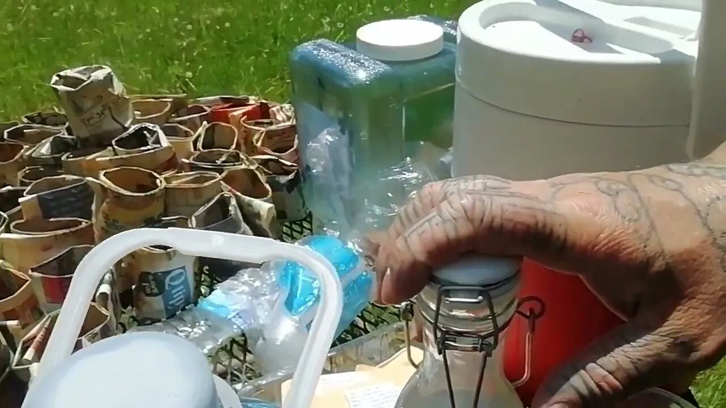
Q: does the white plastic lid at x=478, y=270 sit further than 1 m away from the lens
A: No
Q: I need to know: is the rolled newspaper pot at x=43, y=332 nearer the camera than the glass jar is?
A: No
Q: Compute the norm of the vector from the plastic jug with blue liquid at x=375, y=106 to the white plastic lid at x=478, y=270. [m] Roughly is fine.
A: 0.54 m
Q: In this picture, how far from the camera is the plastic jug with blue liquid? [m] Roughly is fine.
A: 1.10 m
Q: How far is it from the glass jar at x=465, y=336 over to the rolled newspaper pot at x=43, y=332? [m] Roughly is fine.
A: 0.39 m
Q: the depth at the spot at pixel x=695, y=136? [m] Roughly is fine.
A: 0.70 m
Q: Looking at this photo, is the spot at pixel x=504, y=117 farther from the camera than the spot at pixel x=438, y=327?
A: Yes
